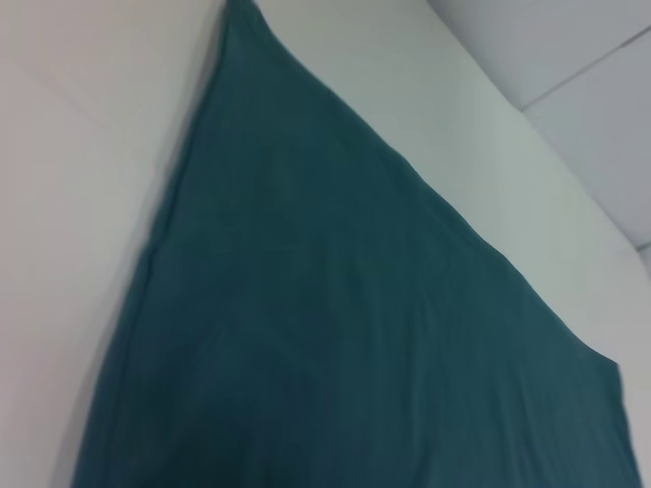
Prompt: Tell me the distance from the viewpoint to the spot at (330, 427).
Response: 29.4 cm

Prompt: If you measured straight from the spot at (128, 237) to the spot at (338, 108) with a ruler, what would you get?
Response: 23.6 cm

Prompt: Which is farther out, the spot at (121, 385) or the spot at (128, 237)?
Response: the spot at (128, 237)

Prompt: I'd like to know which is nearer the camera: the spot at (338, 108) or the spot at (221, 224).
Response: the spot at (221, 224)

Prompt: Is the spot at (600, 219) nearer to the camera than the spot at (154, 156), or the other way round?
Response: the spot at (154, 156)

